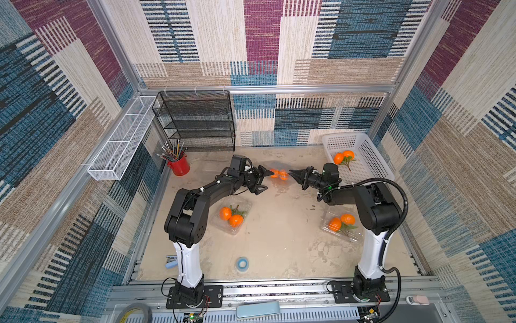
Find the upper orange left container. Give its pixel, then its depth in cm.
(225, 211), 89.9 cm
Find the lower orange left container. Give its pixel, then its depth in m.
(235, 220), 0.880 m
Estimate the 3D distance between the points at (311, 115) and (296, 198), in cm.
45.9
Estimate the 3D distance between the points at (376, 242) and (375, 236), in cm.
2.5
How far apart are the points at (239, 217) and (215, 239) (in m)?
0.145
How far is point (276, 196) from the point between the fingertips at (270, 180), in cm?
12.0
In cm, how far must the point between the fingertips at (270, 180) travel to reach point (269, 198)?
12.1
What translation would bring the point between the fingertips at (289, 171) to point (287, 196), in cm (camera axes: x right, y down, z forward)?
-0.3, 12.4, 6.3
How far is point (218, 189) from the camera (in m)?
0.643
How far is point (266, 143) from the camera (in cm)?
125.0
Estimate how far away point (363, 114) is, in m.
1.101
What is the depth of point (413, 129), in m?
0.875
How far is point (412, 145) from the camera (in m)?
0.881
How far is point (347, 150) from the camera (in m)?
1.165
